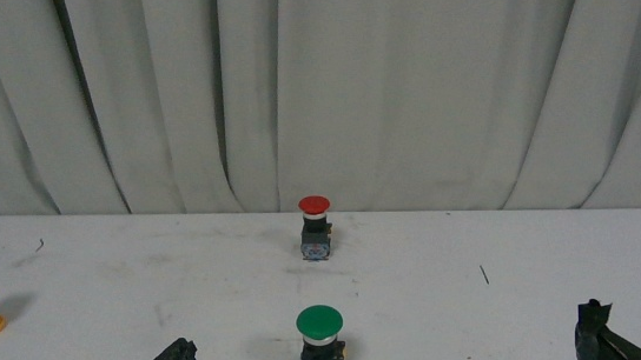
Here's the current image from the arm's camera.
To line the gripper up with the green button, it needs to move 1.7cm left.
